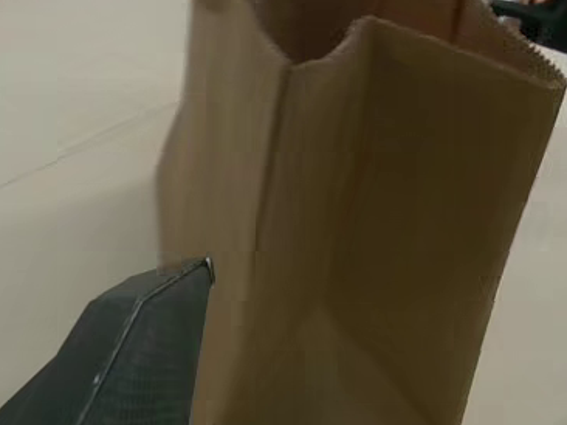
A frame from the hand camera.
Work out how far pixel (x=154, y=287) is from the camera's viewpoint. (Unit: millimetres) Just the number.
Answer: 81
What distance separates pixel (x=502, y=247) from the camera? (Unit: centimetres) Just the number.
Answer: 19.1
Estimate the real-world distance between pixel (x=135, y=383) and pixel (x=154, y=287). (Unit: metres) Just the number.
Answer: 0.015
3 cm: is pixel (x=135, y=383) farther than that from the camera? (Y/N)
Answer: Y
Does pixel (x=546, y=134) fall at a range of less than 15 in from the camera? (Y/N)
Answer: Y
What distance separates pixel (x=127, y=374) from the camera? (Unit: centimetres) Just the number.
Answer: 6.8
